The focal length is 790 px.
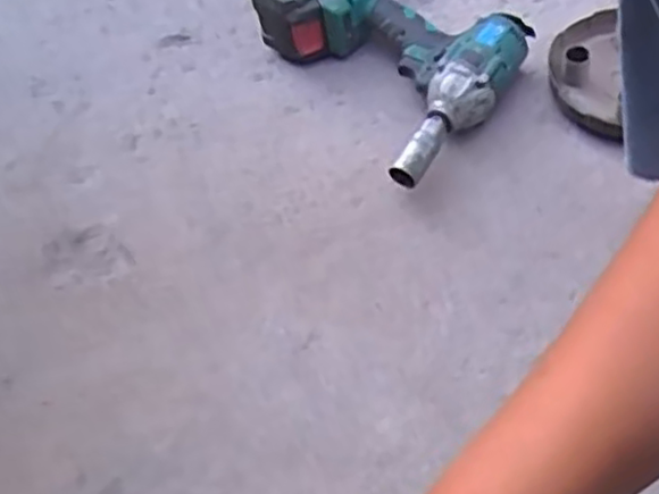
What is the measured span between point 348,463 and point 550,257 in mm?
227

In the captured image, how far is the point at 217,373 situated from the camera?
0.61 meters

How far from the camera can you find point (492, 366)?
0.58m

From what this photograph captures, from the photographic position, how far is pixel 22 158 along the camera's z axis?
2.578 feet

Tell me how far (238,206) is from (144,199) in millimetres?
81

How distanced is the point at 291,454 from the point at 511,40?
1.347 feet

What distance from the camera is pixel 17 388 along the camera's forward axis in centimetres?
64.1

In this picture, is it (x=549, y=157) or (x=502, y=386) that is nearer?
(x=502, y=386)

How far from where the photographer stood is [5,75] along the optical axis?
0.84 m

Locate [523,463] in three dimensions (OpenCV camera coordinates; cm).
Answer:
(6.6, 7.4, 26.2)

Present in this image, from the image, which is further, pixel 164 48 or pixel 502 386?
pixel 164 48

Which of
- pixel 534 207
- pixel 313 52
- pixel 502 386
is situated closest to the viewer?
pixel 502 386

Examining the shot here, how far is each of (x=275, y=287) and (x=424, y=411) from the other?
6.29 inches

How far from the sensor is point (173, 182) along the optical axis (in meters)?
0.73

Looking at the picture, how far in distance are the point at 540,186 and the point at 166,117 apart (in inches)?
14.13

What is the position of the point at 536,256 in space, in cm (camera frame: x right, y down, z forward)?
(17.1, 0.8, 62.9)

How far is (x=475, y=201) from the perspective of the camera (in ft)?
2.19

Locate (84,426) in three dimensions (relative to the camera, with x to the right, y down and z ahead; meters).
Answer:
(-0.166, 0.126, 0.608)

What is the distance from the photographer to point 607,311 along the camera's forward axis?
0.935 feet

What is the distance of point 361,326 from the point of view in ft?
2.04

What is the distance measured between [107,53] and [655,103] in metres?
0.56

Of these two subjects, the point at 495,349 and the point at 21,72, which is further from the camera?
the point at 21,72

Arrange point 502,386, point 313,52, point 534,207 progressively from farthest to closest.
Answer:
point 313,52
point 534,207
point 502,386
